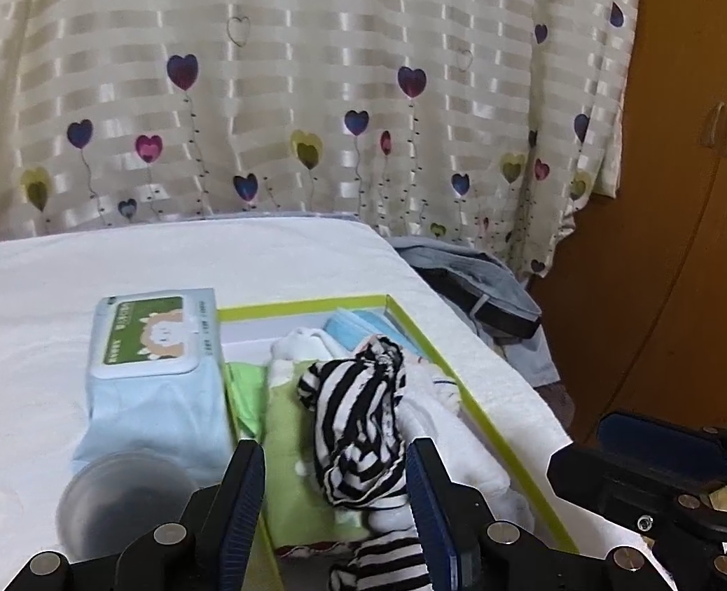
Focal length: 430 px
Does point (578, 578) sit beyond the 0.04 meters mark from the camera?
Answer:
Yes.
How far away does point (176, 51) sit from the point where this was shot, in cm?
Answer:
57.9 centimeters.
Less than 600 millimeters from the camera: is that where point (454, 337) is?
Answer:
Yes.
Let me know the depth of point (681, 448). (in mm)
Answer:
121 millimeters.
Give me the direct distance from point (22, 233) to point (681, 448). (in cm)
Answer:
78.9 centimeters.
